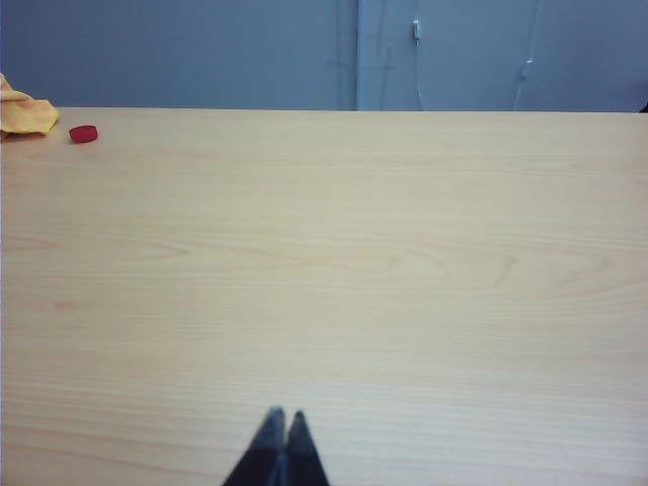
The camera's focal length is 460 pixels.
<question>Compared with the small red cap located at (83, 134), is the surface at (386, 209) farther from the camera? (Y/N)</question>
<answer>N</answer>
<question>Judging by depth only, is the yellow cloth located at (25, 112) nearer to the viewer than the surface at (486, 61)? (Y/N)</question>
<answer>Y</answer>
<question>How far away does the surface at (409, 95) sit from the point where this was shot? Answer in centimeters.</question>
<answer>roughly 178.0 cm</answer>
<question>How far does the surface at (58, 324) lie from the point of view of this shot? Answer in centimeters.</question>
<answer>roughly 31.4 cm</answer>
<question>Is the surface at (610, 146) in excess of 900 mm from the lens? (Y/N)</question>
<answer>N</answer>
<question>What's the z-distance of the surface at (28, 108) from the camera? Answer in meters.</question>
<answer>roughly 0.610 m</answer>
